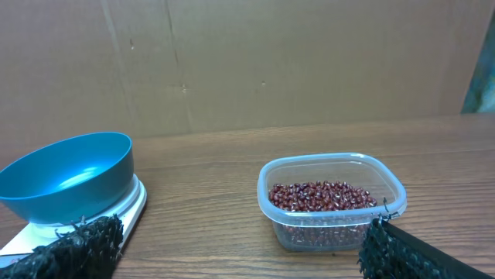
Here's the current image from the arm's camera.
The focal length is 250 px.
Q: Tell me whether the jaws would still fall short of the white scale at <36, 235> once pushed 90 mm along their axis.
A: yep
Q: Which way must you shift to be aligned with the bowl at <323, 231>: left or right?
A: My answer: right.
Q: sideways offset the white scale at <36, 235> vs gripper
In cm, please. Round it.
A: About 28 cm to the left.
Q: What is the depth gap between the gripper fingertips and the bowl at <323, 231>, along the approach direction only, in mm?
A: I'd say 128 mm.
